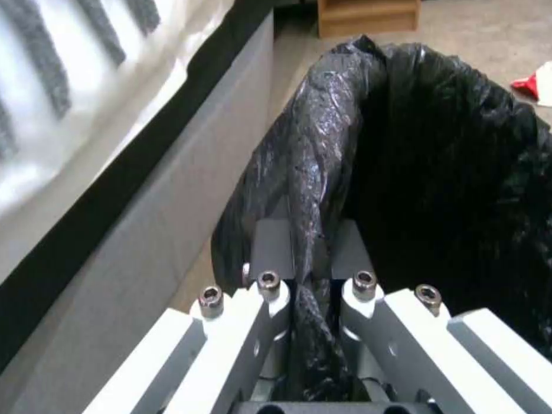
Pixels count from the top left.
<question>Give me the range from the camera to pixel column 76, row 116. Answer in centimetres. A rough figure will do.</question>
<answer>24 centimetres.</answer>
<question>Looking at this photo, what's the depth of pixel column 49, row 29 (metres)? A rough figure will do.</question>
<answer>0.22 metres.</answer>
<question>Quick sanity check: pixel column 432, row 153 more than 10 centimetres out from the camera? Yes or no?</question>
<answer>Yes.</answer>
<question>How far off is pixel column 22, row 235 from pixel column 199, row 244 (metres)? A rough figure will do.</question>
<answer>0.36 metres.</answer>
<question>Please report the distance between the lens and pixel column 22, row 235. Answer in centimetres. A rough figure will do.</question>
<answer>23 centimetres.</answer>
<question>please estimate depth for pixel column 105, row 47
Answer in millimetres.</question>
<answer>265 millimetres.</answer>
